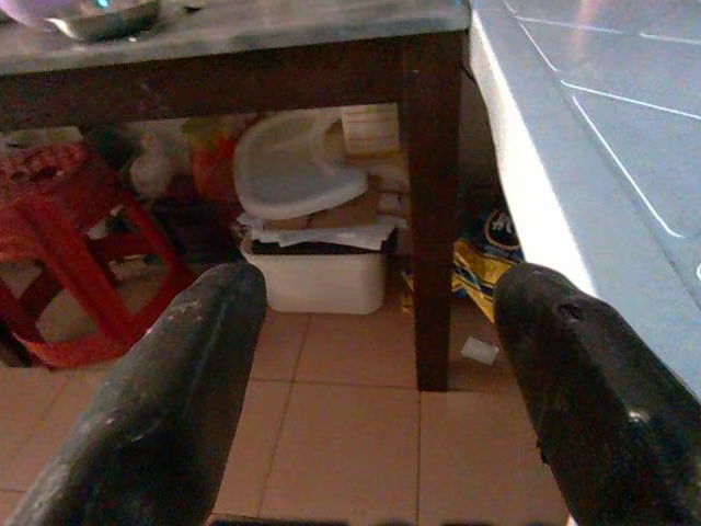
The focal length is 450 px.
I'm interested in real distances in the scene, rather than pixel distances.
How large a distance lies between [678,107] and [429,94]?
0.289 meters

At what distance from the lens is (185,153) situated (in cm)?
113.4

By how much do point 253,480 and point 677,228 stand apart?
818 millimetres

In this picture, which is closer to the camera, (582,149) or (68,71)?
(582,149)

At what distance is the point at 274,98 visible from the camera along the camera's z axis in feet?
1.723

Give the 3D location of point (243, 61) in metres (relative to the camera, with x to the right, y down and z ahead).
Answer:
(-0.126, -0.228, 0.503)

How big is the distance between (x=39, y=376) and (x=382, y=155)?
3.110 feet

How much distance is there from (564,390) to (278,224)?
95.7 cm

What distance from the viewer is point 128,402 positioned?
5.8cm

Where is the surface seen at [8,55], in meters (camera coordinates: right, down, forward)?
(-0.421, -0.252, 0.539)

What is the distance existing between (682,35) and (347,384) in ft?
2.548

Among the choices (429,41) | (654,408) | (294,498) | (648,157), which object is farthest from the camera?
(294,498)

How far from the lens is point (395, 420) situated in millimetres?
858

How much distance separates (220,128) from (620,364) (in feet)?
3.621

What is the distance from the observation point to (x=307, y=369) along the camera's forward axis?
954 mm

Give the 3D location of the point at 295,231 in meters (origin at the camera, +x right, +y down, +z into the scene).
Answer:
(-0.131, -0.068, 0.981)

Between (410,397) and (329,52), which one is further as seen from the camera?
(410,397)

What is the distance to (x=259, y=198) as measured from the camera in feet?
3.219

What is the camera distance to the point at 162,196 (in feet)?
3.808

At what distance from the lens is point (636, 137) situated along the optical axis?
21.6 centimetres

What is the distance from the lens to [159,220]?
3.926 ft

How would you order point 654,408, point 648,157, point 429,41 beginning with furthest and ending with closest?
1. point 429,41
2. point 648,157
3. point 654,408
